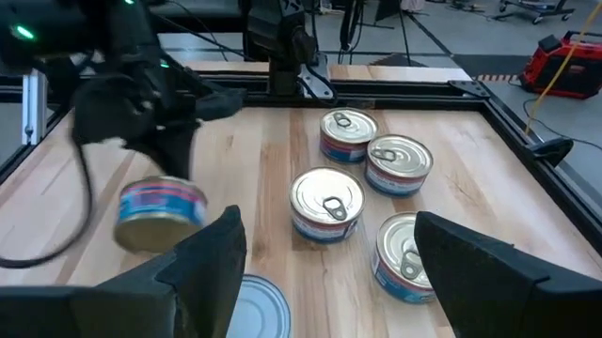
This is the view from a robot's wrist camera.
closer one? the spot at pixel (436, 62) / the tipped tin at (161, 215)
The tipped tin at (161, 215)
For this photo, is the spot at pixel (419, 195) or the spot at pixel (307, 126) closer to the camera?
The spot at pixel (419, 195)
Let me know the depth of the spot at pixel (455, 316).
8.2 centimeters
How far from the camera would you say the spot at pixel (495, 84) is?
244.4 centimeters
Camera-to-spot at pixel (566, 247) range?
35.0 centimeters
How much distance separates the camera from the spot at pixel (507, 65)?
272.2 centimeters
